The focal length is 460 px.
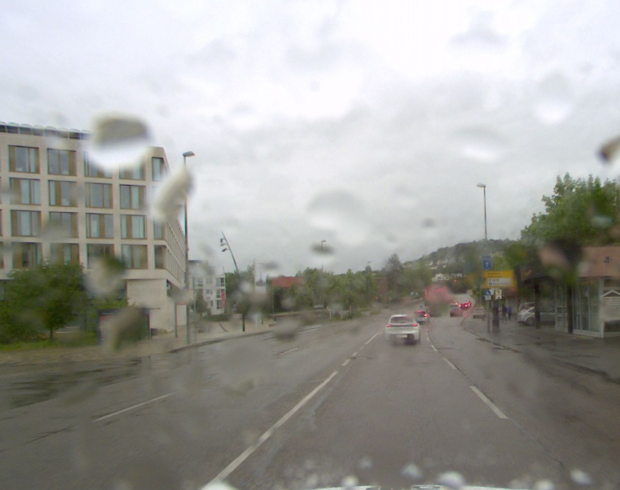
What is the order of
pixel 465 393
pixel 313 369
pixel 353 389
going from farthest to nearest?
1. pixel 313 369
2. pixel 353 389
3. pixel 465 393

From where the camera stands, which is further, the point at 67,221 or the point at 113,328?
the point at 67,221

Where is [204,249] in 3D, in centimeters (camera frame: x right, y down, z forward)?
(-560, 43, 2793)

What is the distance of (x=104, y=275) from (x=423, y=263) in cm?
3767

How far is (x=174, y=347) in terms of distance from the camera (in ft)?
81.6

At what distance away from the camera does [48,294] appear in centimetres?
3299

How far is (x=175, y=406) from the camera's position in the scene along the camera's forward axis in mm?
8753

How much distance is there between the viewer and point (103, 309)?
40001 mm

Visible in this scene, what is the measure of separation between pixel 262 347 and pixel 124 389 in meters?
12.0

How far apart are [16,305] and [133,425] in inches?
1191

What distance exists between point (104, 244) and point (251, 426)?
53.4 m

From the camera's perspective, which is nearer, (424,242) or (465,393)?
(465,393)

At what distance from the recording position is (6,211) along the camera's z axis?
5437cm

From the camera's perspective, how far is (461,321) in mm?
30406

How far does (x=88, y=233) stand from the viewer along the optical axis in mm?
55514

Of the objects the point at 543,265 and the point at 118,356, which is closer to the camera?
the point at 118,356

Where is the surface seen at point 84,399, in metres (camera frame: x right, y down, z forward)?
(-4.54, 3.24, 10.33)

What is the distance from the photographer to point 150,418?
761 cm

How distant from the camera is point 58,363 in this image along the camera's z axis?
2160cm

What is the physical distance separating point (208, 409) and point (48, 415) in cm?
288

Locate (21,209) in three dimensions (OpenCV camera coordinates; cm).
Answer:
(-2836, -298, 5461)

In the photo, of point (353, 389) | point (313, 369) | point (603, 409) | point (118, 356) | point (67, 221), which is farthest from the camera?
point (67, 221)

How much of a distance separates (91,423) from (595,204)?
34.0 meters
